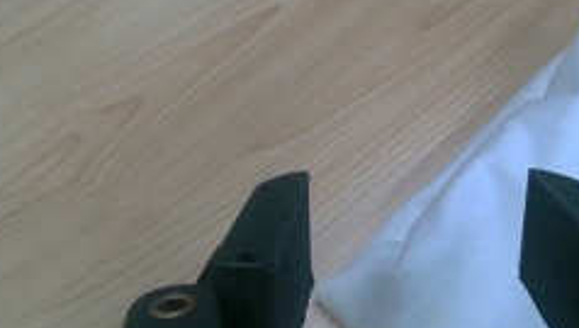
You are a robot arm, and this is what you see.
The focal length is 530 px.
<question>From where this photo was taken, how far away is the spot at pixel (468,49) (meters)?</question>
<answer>0.214 meters</answer>
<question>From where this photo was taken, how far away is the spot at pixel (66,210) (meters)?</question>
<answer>0.190 meters</answer>
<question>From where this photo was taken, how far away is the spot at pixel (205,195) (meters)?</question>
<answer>0.188 meters</answer>
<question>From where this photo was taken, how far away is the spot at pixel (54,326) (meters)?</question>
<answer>0.169 meters</answer>
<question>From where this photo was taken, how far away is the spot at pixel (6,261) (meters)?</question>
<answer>0.182 meters</answer>
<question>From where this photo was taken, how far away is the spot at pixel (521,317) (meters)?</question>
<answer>0.144 meters</answer>
